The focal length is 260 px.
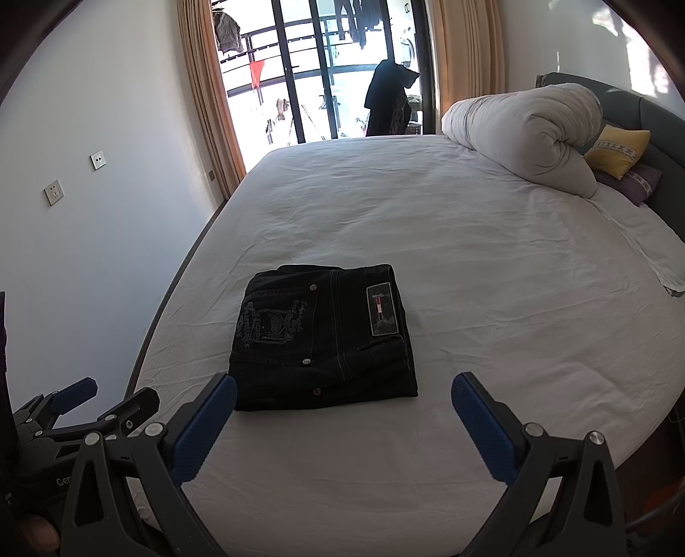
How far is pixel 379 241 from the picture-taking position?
49.6 cm

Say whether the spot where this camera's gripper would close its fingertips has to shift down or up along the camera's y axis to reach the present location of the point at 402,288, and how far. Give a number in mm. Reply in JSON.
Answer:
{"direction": "up", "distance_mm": 50}

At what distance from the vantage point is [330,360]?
0.996ft

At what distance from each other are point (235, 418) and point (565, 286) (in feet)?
1.918

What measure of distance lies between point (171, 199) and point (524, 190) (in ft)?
6.274

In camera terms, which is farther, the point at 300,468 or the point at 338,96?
the point at 338,96

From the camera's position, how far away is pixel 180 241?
60.84 inches

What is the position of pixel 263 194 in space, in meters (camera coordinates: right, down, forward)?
(-0.247, -0.313, 0.736)

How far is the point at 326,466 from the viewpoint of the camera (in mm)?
237

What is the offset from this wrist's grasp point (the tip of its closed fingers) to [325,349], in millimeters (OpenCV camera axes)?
(-23, 26, 182)

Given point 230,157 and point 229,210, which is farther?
point 230,157

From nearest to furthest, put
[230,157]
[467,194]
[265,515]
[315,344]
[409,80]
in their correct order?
1. [265,515]
2. [315,344]
3. [467,194]
4. [409,80]
5. [230,157]

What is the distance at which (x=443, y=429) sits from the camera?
0.249 m

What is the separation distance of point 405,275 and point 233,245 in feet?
1.255

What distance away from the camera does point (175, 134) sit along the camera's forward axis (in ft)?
4.297

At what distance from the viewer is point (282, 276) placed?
0.397 m

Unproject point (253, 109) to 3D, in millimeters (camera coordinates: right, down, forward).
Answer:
(-1063, -2193, 2373)

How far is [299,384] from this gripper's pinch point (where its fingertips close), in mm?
181

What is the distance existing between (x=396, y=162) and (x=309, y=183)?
31.9 centimetres

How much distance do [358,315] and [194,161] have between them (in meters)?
2.073

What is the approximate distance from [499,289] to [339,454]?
1.141ft

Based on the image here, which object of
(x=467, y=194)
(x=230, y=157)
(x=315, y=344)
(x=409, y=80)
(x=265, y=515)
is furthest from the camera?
(x=230, y=157)

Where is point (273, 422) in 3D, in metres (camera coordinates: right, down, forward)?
(-0.083, 0.147, 0.276)

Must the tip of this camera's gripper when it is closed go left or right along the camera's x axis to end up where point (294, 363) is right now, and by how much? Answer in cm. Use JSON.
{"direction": "left", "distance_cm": 6.0}

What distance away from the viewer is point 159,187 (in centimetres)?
126.7

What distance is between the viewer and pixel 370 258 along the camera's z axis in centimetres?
46.6

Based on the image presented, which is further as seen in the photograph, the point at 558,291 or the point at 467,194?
the point at 467,194
